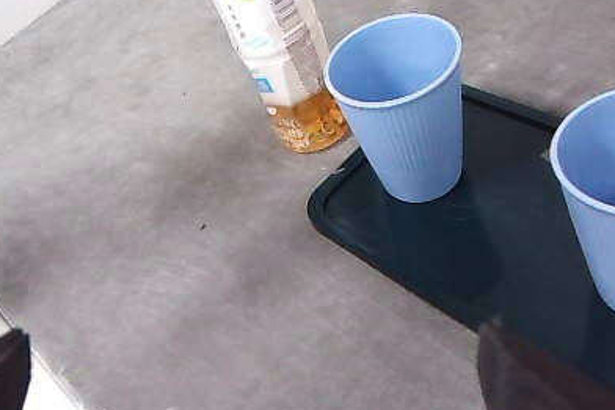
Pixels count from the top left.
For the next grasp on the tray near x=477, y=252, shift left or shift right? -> Right
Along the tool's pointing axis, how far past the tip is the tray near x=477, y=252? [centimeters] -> 28.9 cm
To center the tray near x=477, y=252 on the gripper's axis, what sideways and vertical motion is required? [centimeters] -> Right by 13.9 cm, down by 13.0 cm
